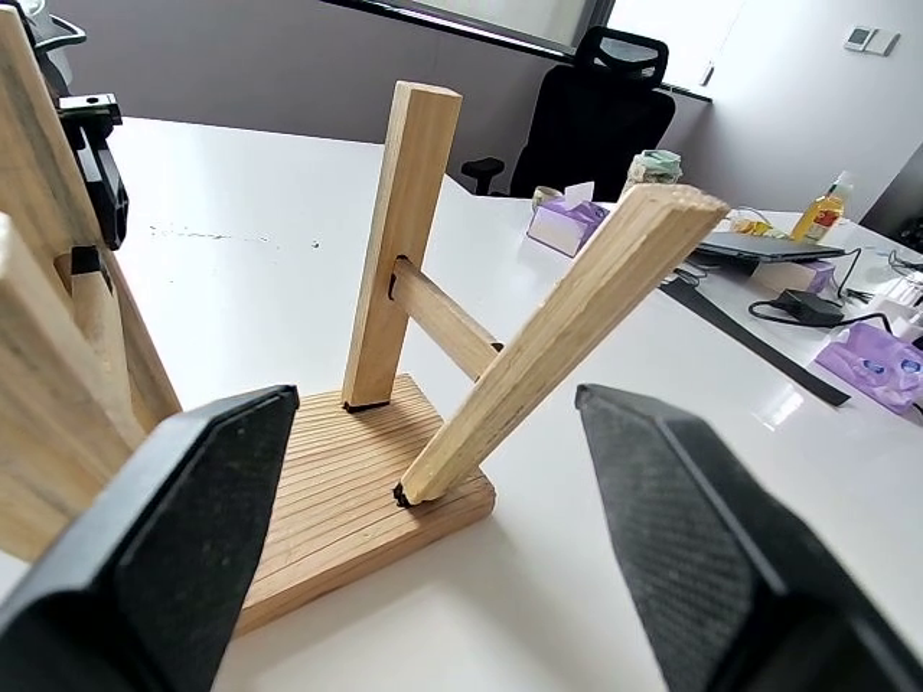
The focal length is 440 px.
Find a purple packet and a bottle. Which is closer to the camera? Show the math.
Purple packet: pixel (880, 364), depth ≈ 56.1 cm
Bottle: pixel (805, 229), depth ≈ 92.2 cm
Compare the depths: 56.1 < 92.2
Answer: purple packet
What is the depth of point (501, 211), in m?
0.789
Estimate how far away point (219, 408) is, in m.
0.076
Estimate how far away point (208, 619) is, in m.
0.067
